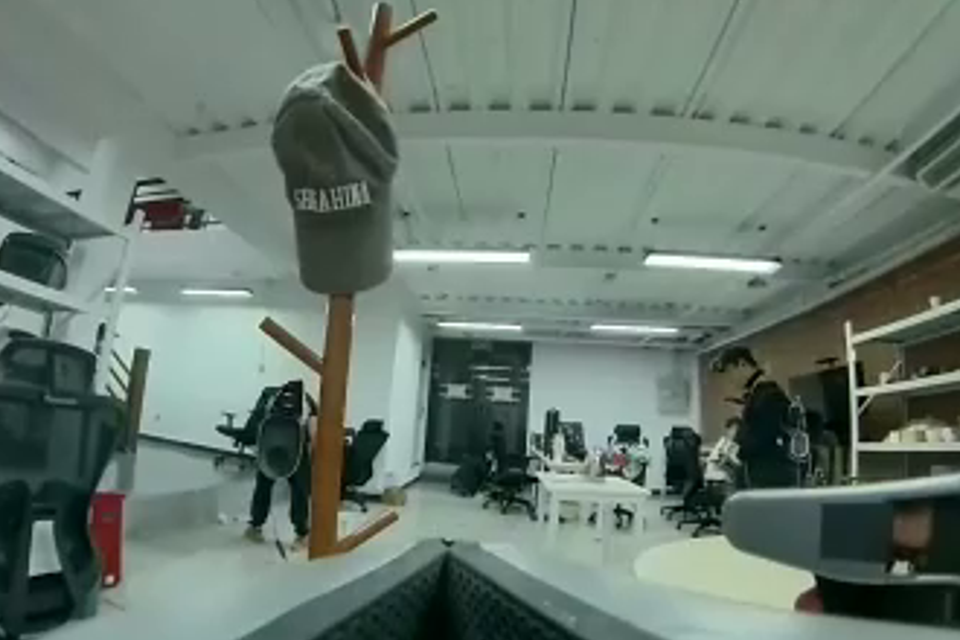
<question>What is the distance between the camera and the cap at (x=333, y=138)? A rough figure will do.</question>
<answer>Approximately 43 centimetres.</answer>
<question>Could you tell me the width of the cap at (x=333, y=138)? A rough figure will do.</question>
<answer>12 centimetres</answer>
